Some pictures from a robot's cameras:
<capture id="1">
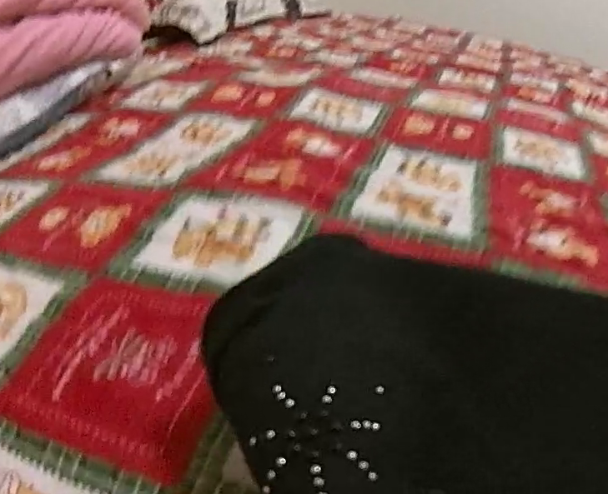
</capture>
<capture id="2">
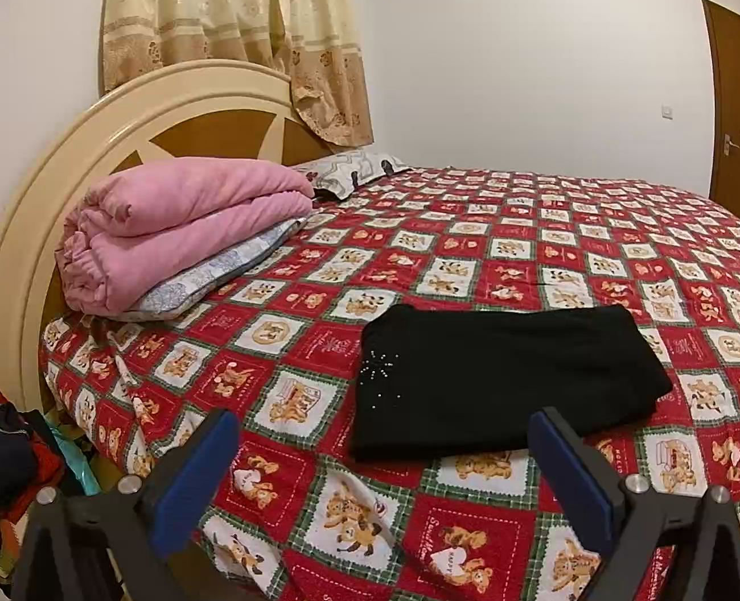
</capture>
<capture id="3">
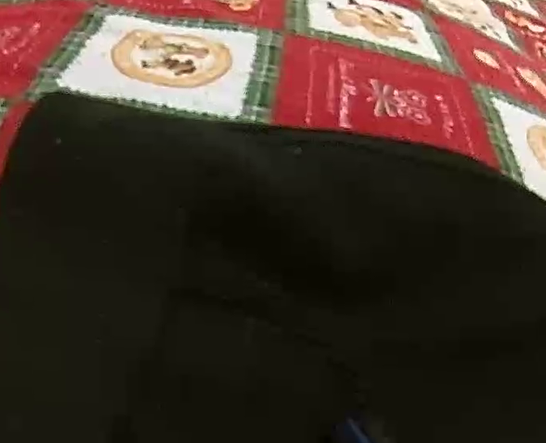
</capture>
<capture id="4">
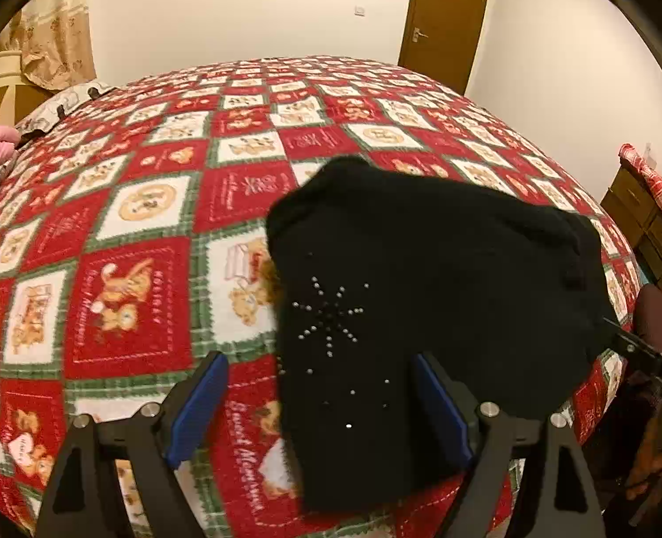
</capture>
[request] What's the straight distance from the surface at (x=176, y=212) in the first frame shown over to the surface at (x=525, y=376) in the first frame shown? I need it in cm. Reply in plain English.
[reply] Straight line: 22.7 cm.
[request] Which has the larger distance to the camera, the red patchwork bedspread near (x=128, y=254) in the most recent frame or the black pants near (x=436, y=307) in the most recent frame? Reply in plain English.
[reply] The red patchwork bedspread, I'd say.
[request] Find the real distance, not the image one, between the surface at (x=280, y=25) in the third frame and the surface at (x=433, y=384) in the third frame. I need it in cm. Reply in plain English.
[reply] My estimate is 20.0 cm.
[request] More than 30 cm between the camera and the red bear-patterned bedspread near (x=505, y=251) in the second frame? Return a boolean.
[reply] True
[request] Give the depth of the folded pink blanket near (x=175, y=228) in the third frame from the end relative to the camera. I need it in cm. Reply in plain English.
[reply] About 52.9 cm.
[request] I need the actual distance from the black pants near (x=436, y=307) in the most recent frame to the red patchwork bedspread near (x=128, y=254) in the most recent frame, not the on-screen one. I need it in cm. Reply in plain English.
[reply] They're about 19.7 cm apart.
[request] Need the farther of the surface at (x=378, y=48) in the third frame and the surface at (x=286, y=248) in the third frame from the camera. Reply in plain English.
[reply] I think the surface at (x=378, y=48) in the third frame.
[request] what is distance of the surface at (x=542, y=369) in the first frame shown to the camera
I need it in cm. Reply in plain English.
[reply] Looks like 14.0 cm.
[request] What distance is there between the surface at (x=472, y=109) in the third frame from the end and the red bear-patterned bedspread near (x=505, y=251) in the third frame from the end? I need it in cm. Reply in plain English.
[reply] 181.5 cm
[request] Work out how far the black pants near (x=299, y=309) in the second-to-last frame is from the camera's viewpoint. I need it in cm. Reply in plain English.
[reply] 11.3 cm.
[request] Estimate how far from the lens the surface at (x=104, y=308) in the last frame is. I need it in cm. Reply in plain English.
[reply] About 12.3 cm.
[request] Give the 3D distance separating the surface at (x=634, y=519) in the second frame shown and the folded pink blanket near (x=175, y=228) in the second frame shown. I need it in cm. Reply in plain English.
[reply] Best guess: 64.6 cm.
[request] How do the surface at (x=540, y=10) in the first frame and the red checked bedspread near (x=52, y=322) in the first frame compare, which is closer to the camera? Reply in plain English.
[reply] The red checked bedspread near (x=52, y=322) in the first frame is nearer the lens.
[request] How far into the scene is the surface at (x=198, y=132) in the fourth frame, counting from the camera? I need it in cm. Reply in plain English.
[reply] I'd say 30.4 cm.
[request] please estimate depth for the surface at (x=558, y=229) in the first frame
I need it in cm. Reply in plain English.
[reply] Approximately 32.0 cm.
